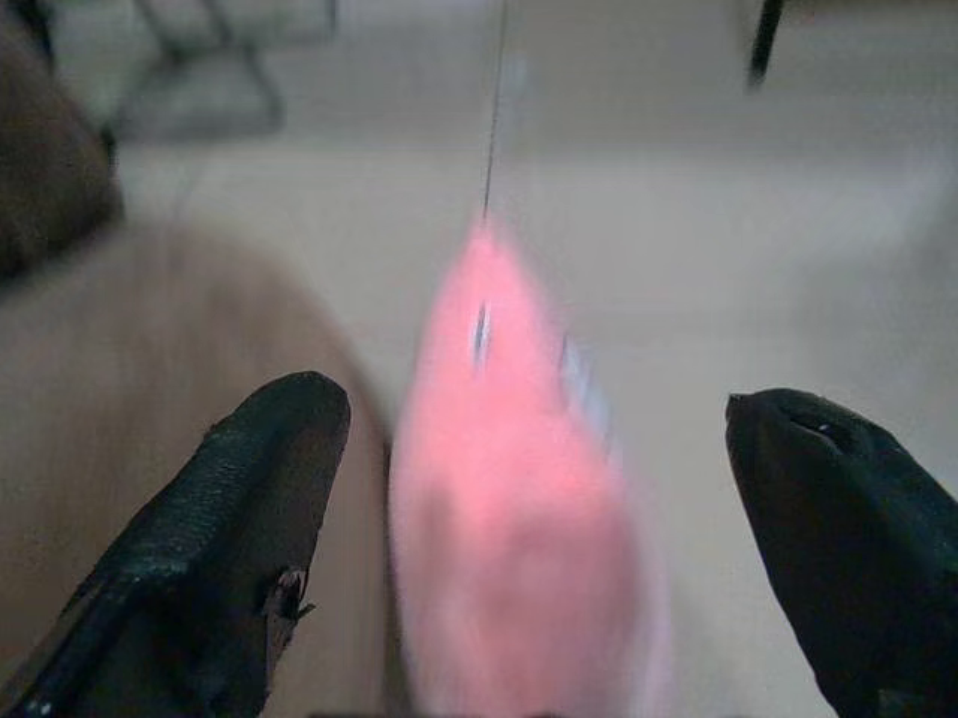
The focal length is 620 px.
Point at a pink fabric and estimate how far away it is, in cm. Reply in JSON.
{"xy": [530, 575], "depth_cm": 24.3}
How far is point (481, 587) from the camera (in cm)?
23.8
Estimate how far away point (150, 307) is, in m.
0.379
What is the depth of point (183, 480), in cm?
6.7
